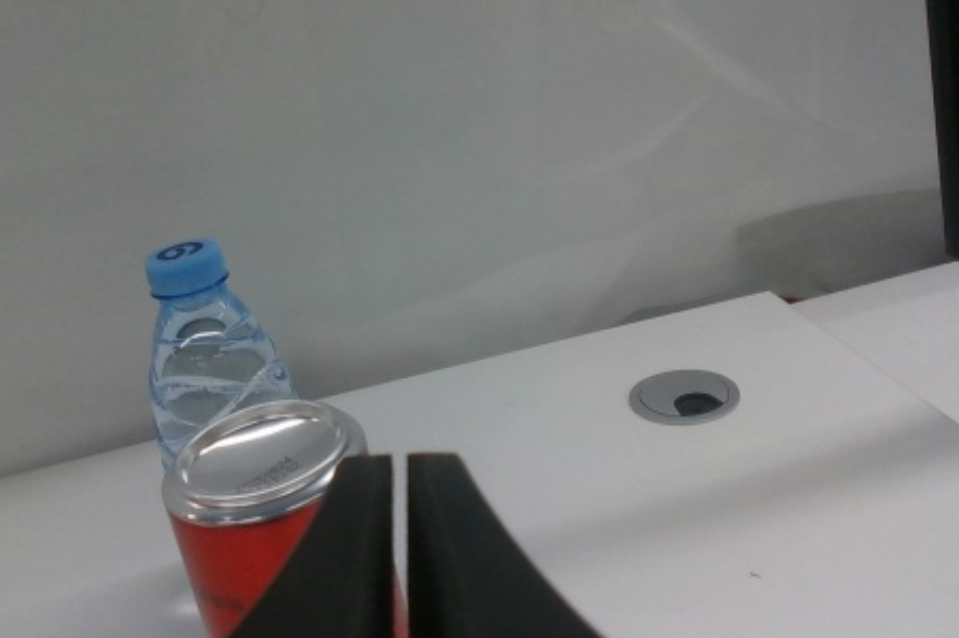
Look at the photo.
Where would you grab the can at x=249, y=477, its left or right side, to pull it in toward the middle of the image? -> Right.
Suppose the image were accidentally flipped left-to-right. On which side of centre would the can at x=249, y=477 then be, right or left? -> Right.
